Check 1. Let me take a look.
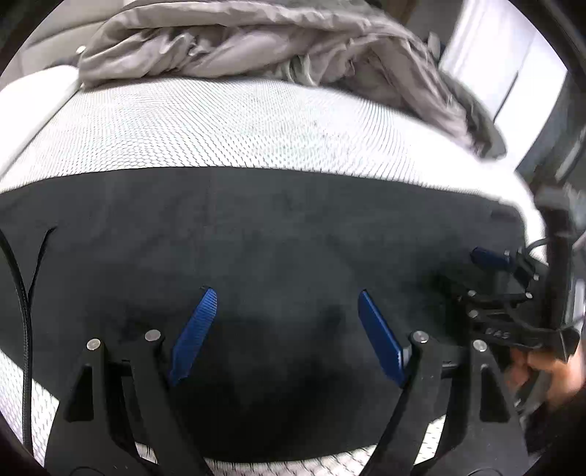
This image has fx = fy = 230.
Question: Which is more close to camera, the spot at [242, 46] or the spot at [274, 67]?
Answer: Looking at the spot at [242, 46] and the spot at [274, 67], what sits nearer the lens is the spot at [242, 46].

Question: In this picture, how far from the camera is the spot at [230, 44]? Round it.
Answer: The depth of the spot at [230, 44] is 0.34 m.

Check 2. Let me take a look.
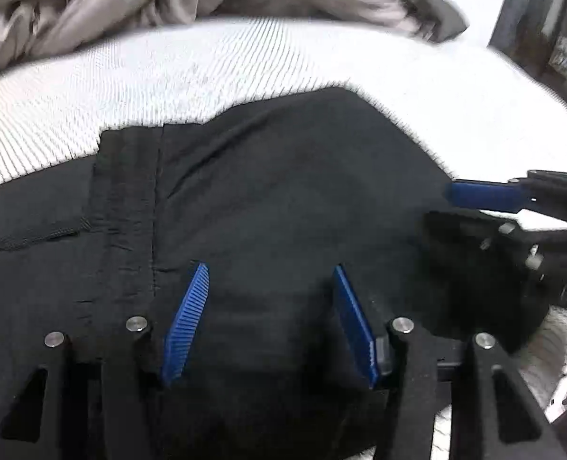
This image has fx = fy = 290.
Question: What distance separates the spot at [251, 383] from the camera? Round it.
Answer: From the viewpoint of this photo, the spot at [251, 383] is 0.12 m away.

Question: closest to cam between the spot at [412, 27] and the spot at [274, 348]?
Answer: In this photo, of the spot at [412, 27] and the spot at [274, 348], the one closer to the camera is the spot at [274, 348].

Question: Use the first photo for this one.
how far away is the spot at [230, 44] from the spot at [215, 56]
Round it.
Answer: The segment joining the spot at [215, 56] and the spot at [230, 44] has a length of 0.04 m.

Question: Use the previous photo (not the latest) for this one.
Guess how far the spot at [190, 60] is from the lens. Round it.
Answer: The estimated depth of the spot at [190, 60] from the camera is 0.35 m.

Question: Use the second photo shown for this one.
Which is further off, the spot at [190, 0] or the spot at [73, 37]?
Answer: Of the spot at [190, 0] and the spot at [73, 37], the one with the larger depth is the spot at [190, 0].

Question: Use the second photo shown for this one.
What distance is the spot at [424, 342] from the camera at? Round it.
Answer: Judging by eye, the spot at [424, 342] is 0.07 m from the camera.

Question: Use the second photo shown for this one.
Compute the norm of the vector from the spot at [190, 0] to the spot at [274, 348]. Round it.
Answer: The straight-line distance between the spot at [190, 0] and the spot at [274, 348] is 0.57 m.

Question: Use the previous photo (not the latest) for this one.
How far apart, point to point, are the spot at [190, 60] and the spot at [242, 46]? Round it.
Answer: The 3D distance between the spot at [190, 60] and the spot at [242, 46] comes to 0.12 m.

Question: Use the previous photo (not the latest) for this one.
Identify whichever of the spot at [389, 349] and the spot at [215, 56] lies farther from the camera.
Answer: Of the spot at [389, 349] and the spot at [215, 56], the one sitting further away is the spot at [215, 56].

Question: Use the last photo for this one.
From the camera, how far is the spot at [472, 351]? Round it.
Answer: Looking through the camera, the spot at [472, 351] is about 0.07 m away.

